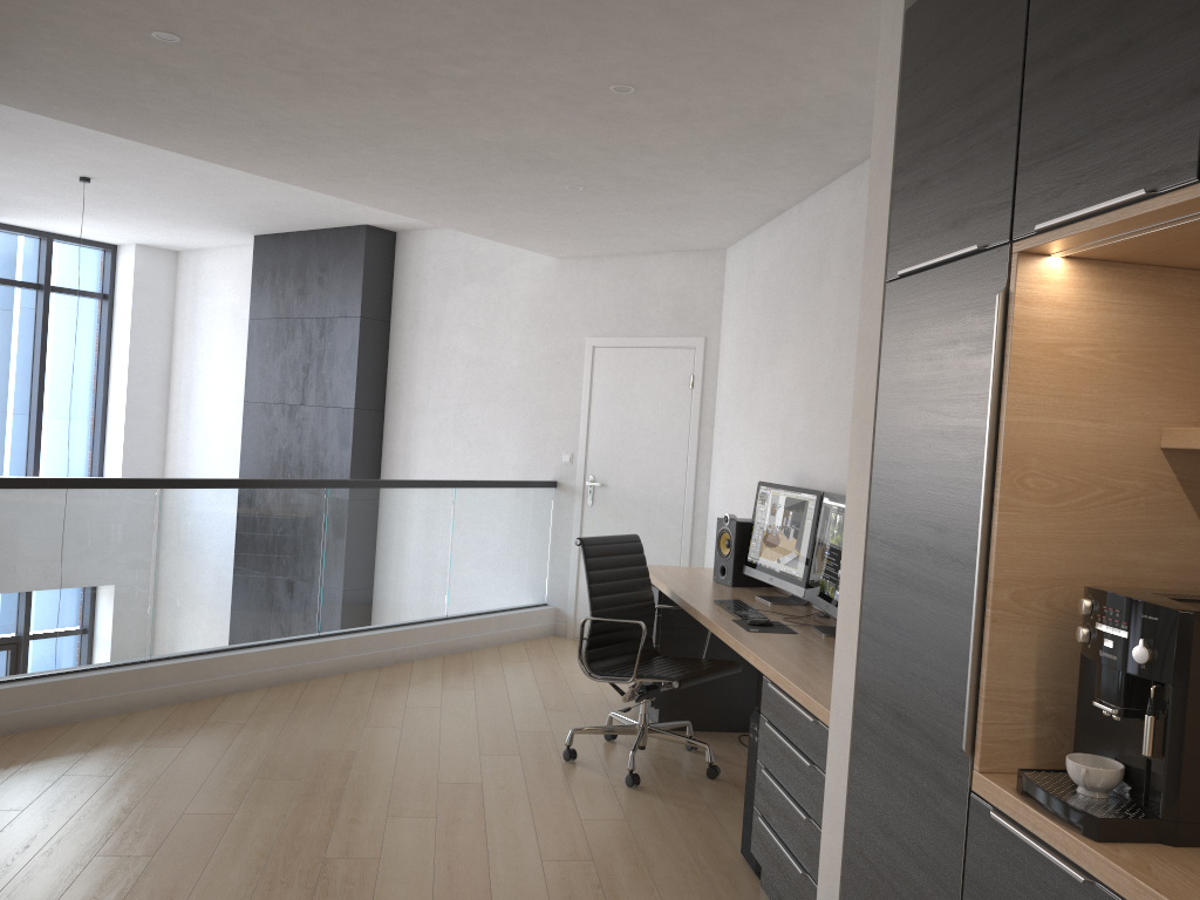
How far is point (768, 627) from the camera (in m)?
4.09
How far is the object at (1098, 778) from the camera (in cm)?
184.7
